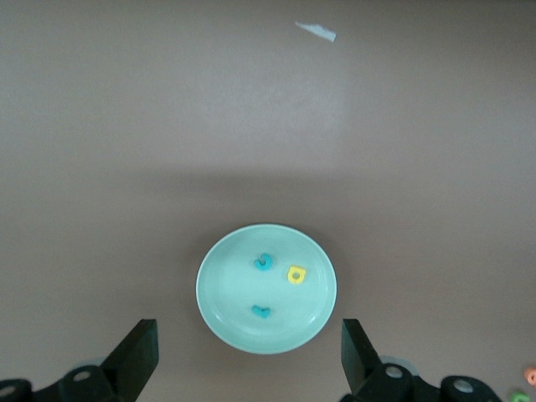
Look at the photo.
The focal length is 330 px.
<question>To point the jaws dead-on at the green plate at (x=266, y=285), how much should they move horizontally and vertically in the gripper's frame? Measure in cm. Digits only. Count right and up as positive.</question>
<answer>0.4, -8.2</answer>
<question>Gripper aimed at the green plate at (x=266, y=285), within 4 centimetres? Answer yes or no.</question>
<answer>No.</answer>
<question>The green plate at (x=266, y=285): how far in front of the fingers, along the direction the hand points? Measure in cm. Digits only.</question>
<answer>30.4</answer>
